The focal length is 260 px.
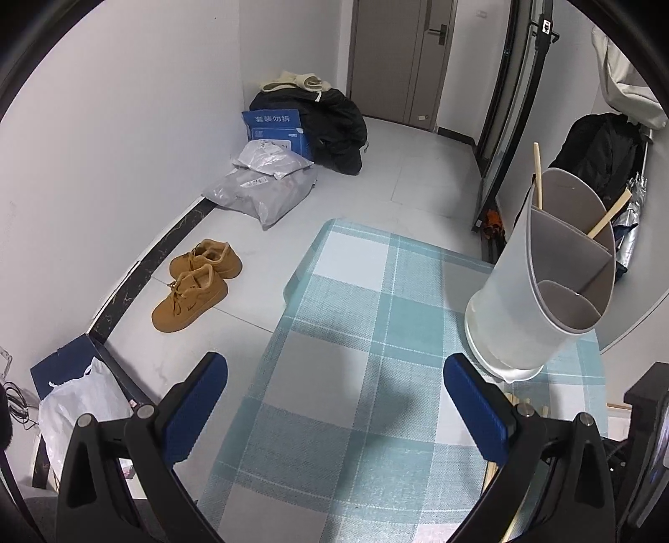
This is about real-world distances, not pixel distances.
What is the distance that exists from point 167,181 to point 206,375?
3.096ft

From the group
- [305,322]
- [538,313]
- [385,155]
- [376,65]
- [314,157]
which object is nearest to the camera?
[538,313]

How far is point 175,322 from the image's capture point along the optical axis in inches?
25.23

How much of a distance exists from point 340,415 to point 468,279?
0.22 meters

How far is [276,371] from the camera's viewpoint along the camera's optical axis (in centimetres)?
20.6

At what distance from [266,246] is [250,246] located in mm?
61

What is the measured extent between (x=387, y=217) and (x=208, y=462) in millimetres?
1065

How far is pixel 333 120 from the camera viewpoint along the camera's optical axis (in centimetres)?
101.3

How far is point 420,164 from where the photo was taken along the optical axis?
1.44 m

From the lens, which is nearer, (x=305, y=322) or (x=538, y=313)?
(x=538, y=313)

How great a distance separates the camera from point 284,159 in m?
1.00

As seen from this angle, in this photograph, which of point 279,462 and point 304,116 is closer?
point 279,462

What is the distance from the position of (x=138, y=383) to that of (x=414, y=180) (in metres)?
1.51

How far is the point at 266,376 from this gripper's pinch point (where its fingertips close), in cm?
10.1

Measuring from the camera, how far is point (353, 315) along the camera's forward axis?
0.25m

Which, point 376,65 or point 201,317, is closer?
point 201,317

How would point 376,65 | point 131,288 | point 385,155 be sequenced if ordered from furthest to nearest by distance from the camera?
1. point 376,65
2. point 385,155
3. point 131,288

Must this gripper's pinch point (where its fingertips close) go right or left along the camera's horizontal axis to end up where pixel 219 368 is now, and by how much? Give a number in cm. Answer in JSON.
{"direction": "left", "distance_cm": 4.9}

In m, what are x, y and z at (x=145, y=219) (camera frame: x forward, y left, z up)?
(0.699, 0.656, 0.226)

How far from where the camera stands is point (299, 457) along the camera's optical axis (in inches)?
6.43

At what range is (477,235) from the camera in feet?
3.36

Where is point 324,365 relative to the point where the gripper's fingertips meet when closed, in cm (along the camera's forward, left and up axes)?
(8.4, 0.9, -3.4)

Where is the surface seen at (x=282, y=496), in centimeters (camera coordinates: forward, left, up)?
(14.2, 3.9, -15.8)

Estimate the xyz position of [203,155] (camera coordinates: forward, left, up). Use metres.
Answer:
(0.853, 0.530, 0.525)

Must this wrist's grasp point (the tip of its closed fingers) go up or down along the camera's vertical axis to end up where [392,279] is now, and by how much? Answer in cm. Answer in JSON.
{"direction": "up", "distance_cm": 4.1}

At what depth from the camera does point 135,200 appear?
24.70 inches

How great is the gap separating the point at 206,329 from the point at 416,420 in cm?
65.9
